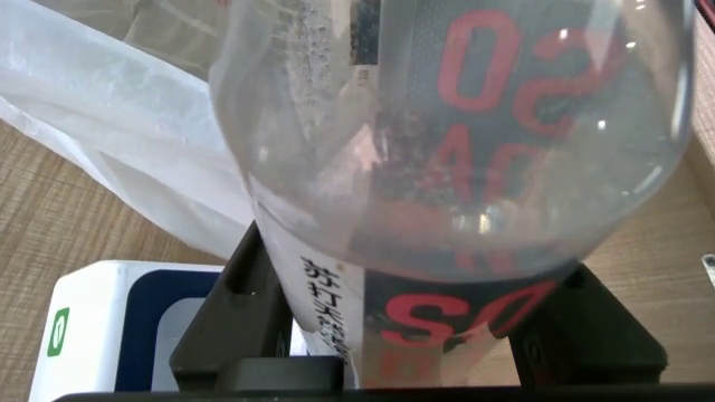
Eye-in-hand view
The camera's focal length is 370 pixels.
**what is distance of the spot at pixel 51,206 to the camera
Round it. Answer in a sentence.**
From the viewpoint of this photo, the spot at pixel 51,206 is 17 centimetres away.

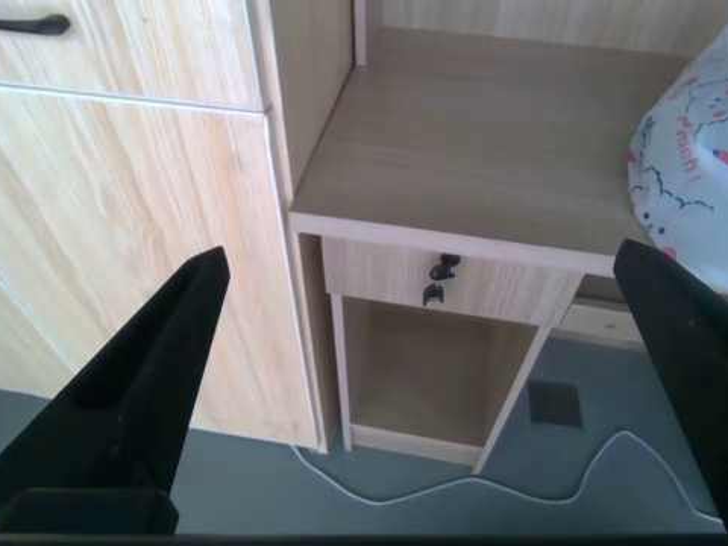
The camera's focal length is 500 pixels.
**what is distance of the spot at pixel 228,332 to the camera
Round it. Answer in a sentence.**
From the viewpoint of this photo, the spot at pixel 228,332 is 73 centimetres away.

